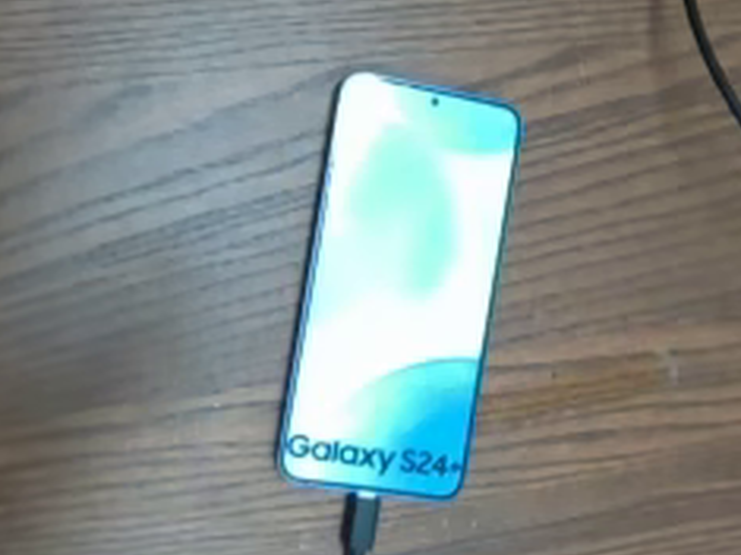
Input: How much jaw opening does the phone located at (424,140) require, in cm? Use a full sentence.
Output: The width across the phone located at (424,140) works out to 7.6 cm.
